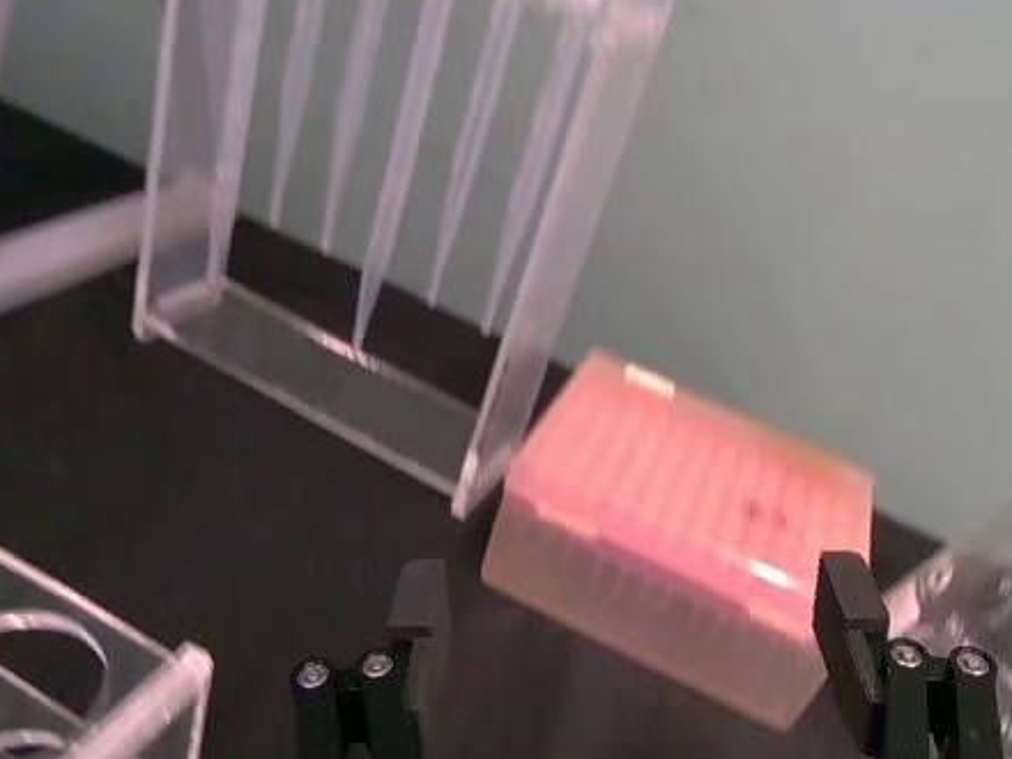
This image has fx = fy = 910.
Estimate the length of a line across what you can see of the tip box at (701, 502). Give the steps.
Physical span ~ 9.5 cm
Opposite edges: (626, 655), (745, 416)
Span in the image = sqrt((745 - 626)**2 + (655 - 416)**2) = 267 px
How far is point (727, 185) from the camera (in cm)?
67.1
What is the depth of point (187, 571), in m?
0.279
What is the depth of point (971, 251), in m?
0.628
